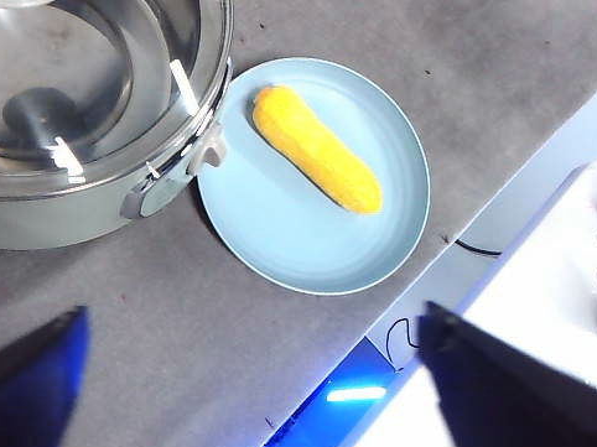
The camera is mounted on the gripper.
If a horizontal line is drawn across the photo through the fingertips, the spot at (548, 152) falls above it.
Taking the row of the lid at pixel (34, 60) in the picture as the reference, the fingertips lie below it.
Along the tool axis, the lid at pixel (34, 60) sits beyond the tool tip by 0.25 m.
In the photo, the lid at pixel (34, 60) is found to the left of the gripper.
